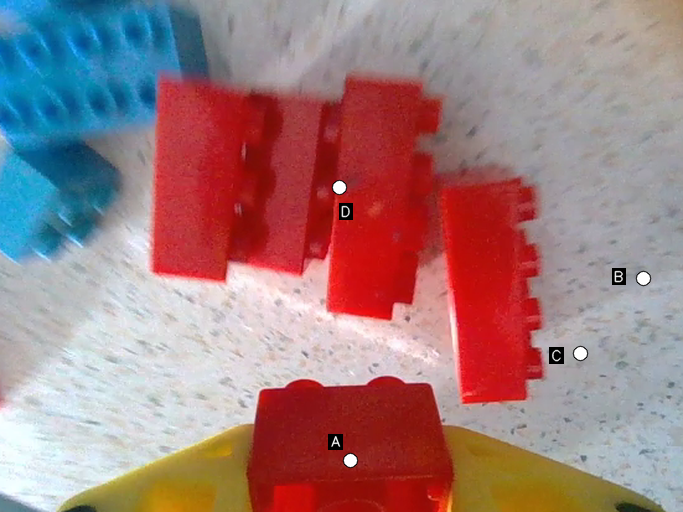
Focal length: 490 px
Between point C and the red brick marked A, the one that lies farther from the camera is point C.
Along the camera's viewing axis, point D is 13 centimeters out.
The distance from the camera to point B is 15 centimeters.
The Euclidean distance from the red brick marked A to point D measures 7 centimeters.
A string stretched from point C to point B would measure 3 centimeters.
